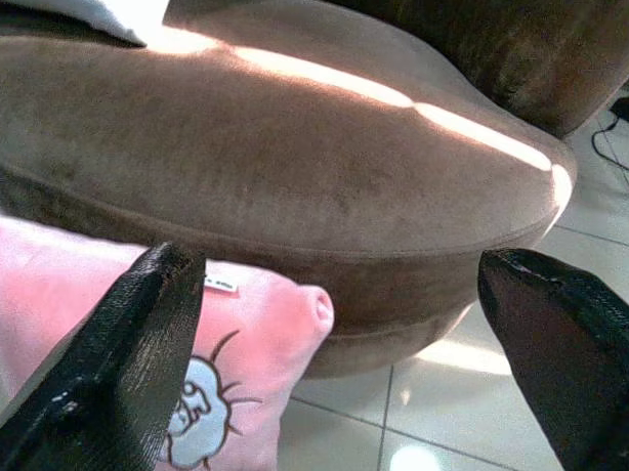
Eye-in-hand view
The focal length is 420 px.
**Question:** What's the depth to the spot at pixel (3, 34) (mm)?
**Answer:** 381

**Question:** What's the distance from my viewpoint to the spot at pixel (79, 306) (mm)?
**Answer:** 271

**Question:** Depth-wise, how much farther is the spot at pixel (522, 87) than the spot at pixel (583, 342) (mm)?
**Answer:** 397

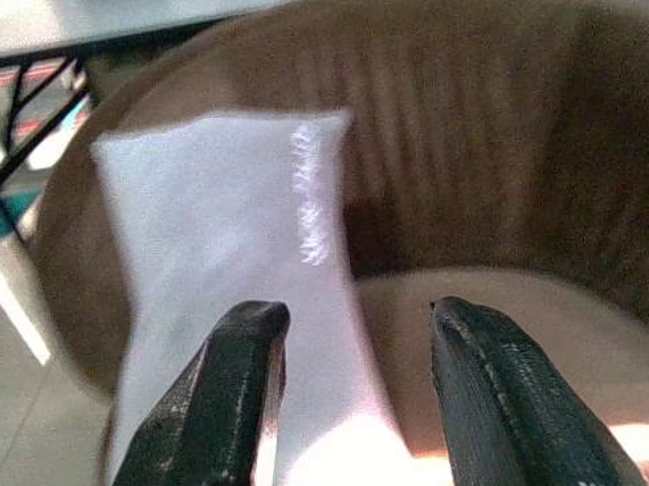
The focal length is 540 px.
**Question:** What's the depth to the spot at pixel (155, 221) (mm)?
**Answer:** 508

**Question:** What's the distance from my viewpoint to the spot at pixel (122, 280) (mm)?
**Answer:** 576

**Question:** Depth-wise, how much farther is the spot at pixel (403, 61) than the spot at pixel (257, 333) (mm)?
**Answer:** 628

